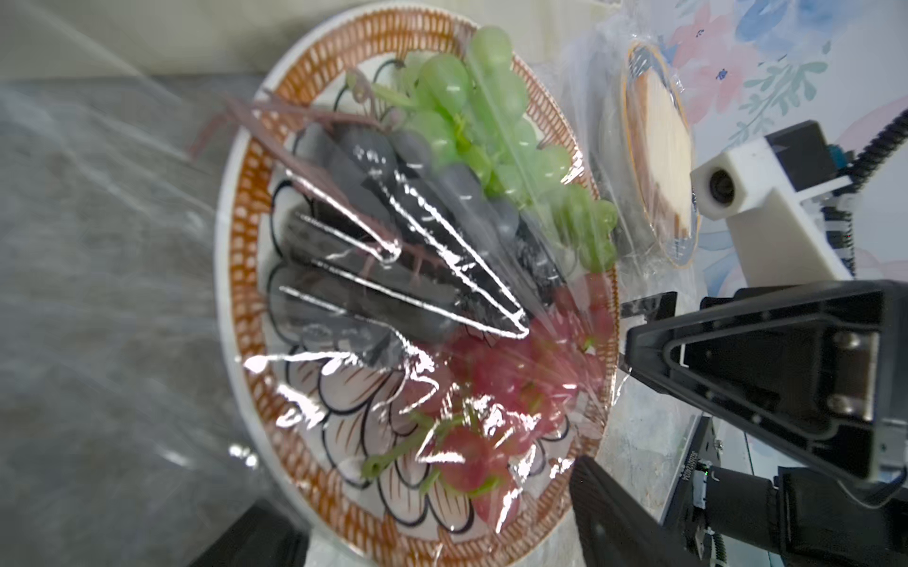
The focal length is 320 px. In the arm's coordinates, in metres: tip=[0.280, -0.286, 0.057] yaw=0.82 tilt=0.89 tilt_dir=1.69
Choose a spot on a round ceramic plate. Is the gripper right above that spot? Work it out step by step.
Round ceramic plate: pixel (240, 235)
Where the gripper would land: (419, 454)
Error right in the picture ≈ -0.057 m
Error up in the picture ≈ 0.058 m
Picture right, in the arm's axes = (cos(yaw), sin(yaw)) = (cos(0.82), sin(0.82)) = (0.682, 0.731)
Picture up, in the arm's axes = (-sin(yaw), cos(yaw)) = (-0.731, 0.682)
Move = error right × picture right + error up × picture up = -0.057 × (0.682, 0.731) + 0.058 × (-0.731, 0.682) = (-0.081, -0.002) m
Target = tip + move = (0.280, -0.286) + (-0.081, -0.002) = (0.199, -0.288) m
Distance to move = √((-0.081)² + (-0.002)²) = 0.081 m
Lined up (within 0.02 m)? 0.081 ≥ 0.02, so no
